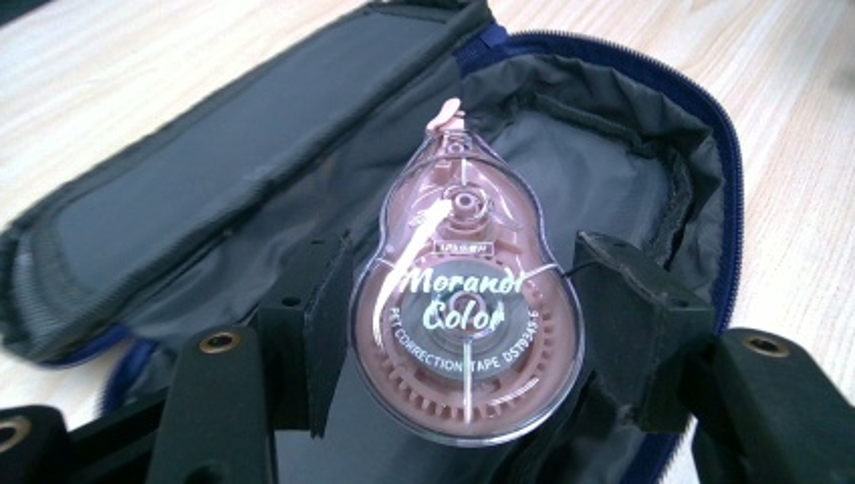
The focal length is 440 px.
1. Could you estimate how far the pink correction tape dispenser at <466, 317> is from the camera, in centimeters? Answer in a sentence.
The distance from the camera to the pink correction tape dispenser at <466, 317> is 7.8 cm.
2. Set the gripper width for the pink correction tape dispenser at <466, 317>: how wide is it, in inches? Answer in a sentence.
The true width of the pink correction tape dispenser at <466, 317> is 1.6 in.
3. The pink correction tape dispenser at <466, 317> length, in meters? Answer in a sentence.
Lengthwise, the pink correction tape dispenser at <466, 317> comes in at around 0.062 m.
